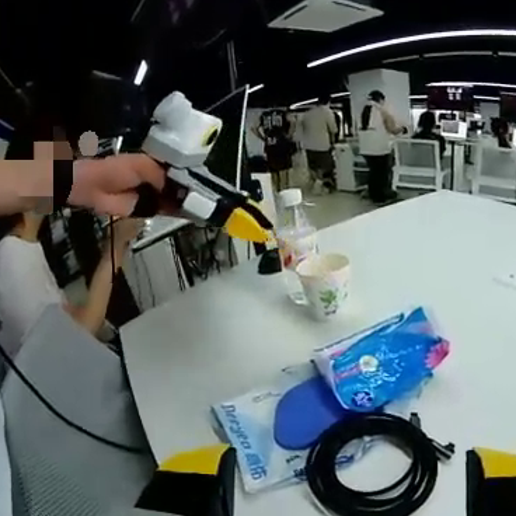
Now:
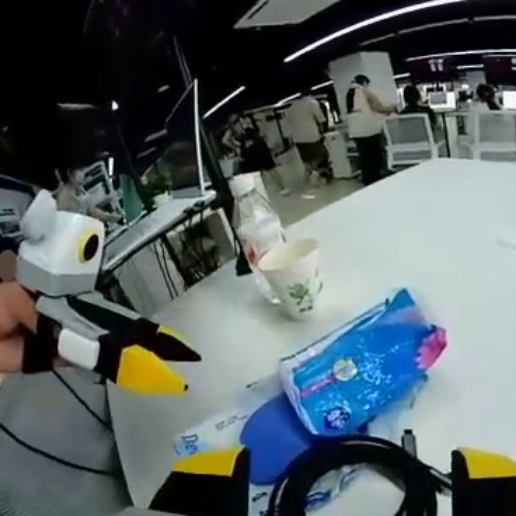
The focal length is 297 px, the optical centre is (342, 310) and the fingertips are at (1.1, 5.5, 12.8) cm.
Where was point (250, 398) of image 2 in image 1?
[284, 379]
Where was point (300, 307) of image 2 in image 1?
[327, 310]
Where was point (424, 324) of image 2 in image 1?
[432, 336]
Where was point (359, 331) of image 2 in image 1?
[381, 335]
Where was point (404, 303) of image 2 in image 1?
[418, 318]
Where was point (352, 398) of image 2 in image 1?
[374, 385]
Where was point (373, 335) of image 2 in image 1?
[392, 340]
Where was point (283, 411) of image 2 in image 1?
[317, 391]
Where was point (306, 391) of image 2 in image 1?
[338, 376]
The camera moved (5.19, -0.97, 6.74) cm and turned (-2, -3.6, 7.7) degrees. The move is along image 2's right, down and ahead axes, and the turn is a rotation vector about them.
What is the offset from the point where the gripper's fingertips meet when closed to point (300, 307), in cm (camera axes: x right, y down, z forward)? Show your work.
Same point in image 1: (327, 310)
Lens distortion: small
Corrected for the turn = (327, 310) rotated by (2, 3.6, -7.7) degrees = (345, 300)
Shift in x = 345 - 300 = 45 px
Pixels from centre = 345 - 342 = 3 px
Depth = (focal length * move right - pixels from centre * move ahead) / shift = (297 * 5.19 - 3 * 6.74) / 45 = (1541.43 - 20.22) / 45 = 1521.21 / 45 = 33.8 cm
Right of the camera = (x - centre x) * depth / focal length = (300 - 342) * 33.8 / 297 = -4.8 cm
Down from the camera = (y - centre y) * depth / focal length = (307 - 310) * 33.8 / 297 = -0.3 cm
Offset = (right, down, depth) - fingertips = (-4.8, -0.3, 33.8) - (1.1, 5.5, 12.8) = (-5.9, -5.8, 21.0) cm
Between the fingers? no
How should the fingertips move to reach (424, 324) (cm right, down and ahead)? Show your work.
Same point in image 1: (432, 336)
Lens distortion: small
Corrected for the turn = (432, 336) rotated by (2, 3.6, -7.7) degrees = (455, 312)
Shift in x = 455 - 424 = 31 px
Pixels from centre = 455 - 342 = 113 px
Depth = (focal length * move right - pixels from centre * move ahead) / shift = (297 * 5.19 - 113 * 6.74) / 31 = (1541.43 - 761.62) / 31 = 779.81 / 31 = 25.2 cm
Right of the camera ≈ 7.1 cm
Down from the camera ≈ 1.2 cm
Offset = (right, down, depth) - fingertips = (7.1, 1.2, 25.2) - (1.1, 5.5, 12.8) = (6.0, -4.3, 12.4) cm
Between the fingers? no
